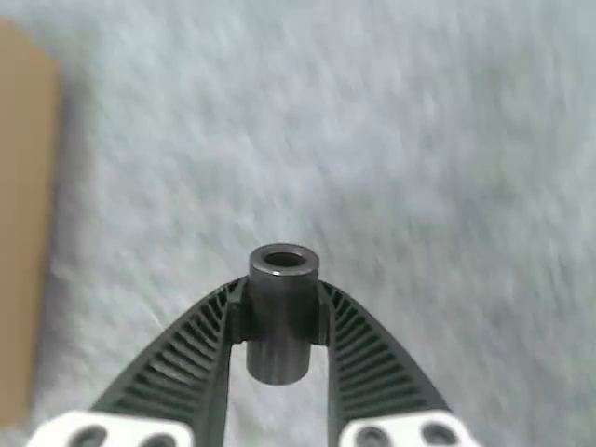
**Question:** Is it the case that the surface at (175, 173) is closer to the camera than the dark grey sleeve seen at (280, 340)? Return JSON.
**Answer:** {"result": false}

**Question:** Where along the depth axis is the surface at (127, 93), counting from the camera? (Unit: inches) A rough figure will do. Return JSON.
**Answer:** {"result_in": 8}

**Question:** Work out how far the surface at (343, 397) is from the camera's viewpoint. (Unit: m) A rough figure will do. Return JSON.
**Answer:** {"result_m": 0.08}

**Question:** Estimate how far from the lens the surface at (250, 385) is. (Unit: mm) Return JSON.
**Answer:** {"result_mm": 167}

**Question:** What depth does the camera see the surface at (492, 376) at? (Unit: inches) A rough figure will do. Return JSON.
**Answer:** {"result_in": 6}

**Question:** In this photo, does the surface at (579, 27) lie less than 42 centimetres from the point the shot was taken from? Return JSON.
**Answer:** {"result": true}

